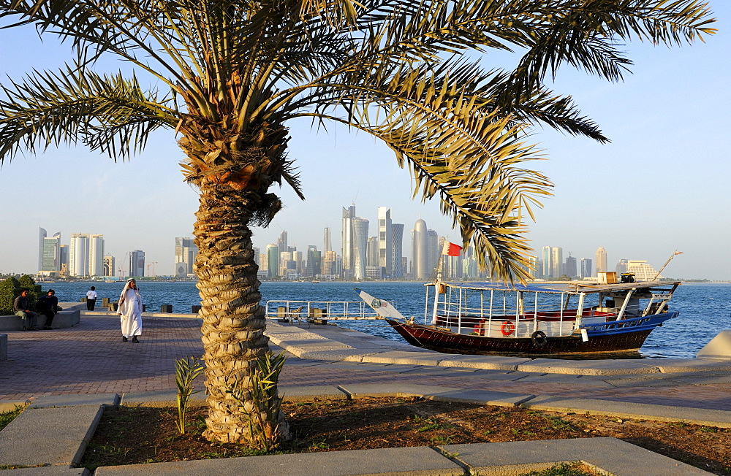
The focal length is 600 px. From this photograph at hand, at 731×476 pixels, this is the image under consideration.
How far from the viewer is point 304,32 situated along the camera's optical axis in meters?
5.69

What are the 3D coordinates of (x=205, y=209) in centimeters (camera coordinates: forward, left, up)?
(557, 148, 26)

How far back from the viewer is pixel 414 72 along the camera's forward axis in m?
5.95

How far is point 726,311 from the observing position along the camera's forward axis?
71688 millimetres

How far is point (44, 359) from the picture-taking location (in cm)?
1160

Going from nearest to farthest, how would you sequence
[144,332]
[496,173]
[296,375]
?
[496,173] < [296,375] < [144,332]

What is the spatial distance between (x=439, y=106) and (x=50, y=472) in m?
4.49

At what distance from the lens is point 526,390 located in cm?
871

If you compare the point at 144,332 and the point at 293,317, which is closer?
the point at 144,332

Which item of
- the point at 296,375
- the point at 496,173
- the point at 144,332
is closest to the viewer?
the point at 496,173

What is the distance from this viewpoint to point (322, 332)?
68.0 feet

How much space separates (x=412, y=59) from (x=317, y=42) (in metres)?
1.44

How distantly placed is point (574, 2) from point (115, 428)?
595 centimetres

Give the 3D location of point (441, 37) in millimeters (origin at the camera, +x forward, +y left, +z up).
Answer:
(5992, -759, 1995)

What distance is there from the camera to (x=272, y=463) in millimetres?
4656

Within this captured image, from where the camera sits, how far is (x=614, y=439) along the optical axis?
5.38 metres

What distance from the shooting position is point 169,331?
19.2 metres

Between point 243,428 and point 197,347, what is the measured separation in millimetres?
9645

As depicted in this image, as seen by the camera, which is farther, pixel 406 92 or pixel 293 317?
pixel 293 317

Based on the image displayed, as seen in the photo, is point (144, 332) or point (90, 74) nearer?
point (90, 74)

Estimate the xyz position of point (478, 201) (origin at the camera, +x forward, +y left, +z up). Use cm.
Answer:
(542, -102, 33)

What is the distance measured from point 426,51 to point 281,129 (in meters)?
1.65

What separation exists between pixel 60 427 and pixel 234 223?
253 cm
